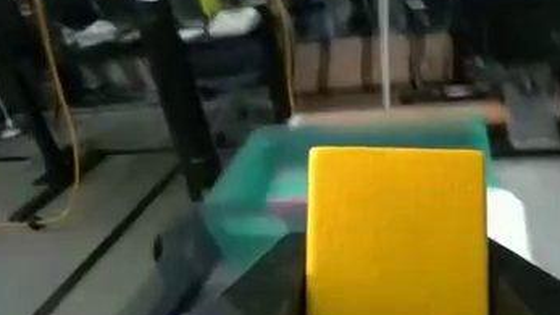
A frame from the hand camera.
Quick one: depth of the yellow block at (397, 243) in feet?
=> It's about 0.3 feet away.
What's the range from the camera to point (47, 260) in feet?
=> Estimated at 6.8 feet.
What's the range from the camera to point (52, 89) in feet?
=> I'd estimate 9.9 feet.
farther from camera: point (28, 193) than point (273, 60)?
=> Yes
